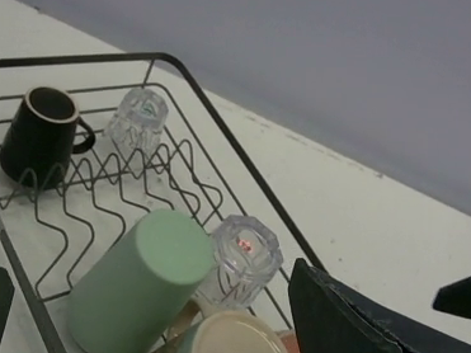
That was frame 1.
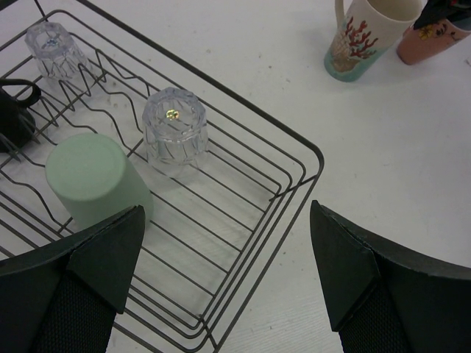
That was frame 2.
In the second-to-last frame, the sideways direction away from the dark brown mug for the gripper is right.
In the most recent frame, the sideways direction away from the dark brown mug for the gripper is right.
